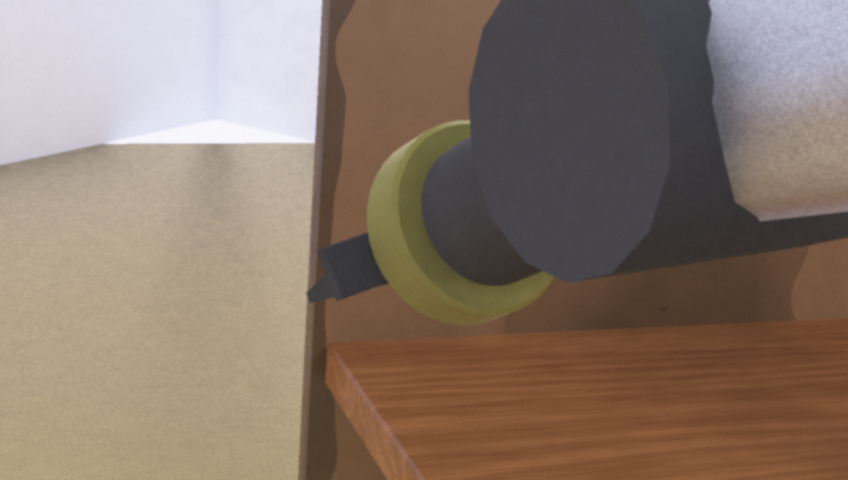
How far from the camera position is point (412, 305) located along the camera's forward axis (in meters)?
0.606

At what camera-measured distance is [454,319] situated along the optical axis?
0.607 metres

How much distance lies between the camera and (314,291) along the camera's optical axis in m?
0.706

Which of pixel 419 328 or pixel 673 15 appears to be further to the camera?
pixel 419 328

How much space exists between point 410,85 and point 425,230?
1.175 ft

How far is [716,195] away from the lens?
443 mm

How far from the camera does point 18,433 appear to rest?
2.665 metres

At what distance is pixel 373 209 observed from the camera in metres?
0.603

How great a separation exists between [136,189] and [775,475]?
3611 mm

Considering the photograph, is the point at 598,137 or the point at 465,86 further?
the point at 465,86

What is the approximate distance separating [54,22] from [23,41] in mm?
131

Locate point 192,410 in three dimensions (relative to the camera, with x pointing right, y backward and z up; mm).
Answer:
(-440, -2815, -324)

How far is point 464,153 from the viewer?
56.9 cm

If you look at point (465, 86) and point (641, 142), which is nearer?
point (641, 142)

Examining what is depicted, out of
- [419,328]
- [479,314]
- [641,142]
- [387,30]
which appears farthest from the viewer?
[419,328]

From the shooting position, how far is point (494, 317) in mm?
607

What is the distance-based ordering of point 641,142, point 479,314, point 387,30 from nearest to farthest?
point 641,142 → point 479,314 → point 387,30

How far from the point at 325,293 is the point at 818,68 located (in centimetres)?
33.8

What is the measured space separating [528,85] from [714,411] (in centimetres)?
48.1

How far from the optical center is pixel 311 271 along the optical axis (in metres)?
0.967

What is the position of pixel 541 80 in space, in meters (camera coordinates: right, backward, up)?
(0.037, -0.470, 0.051)

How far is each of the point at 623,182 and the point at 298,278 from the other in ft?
10.468

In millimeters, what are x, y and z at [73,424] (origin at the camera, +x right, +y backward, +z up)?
(-643, -2718, -338)
